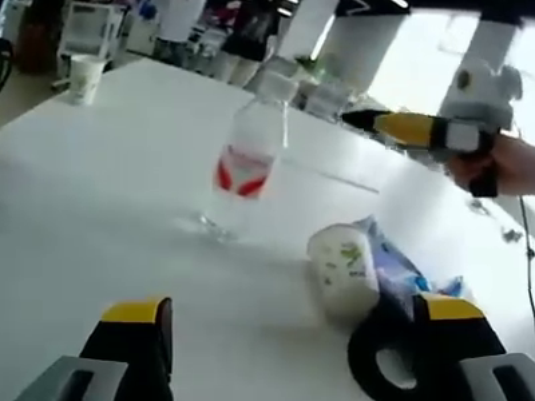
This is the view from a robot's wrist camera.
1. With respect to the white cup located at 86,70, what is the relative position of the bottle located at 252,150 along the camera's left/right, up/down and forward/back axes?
right: 12.6 in; down: 6.6 in; back: 5.4 in
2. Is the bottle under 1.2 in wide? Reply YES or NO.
NO
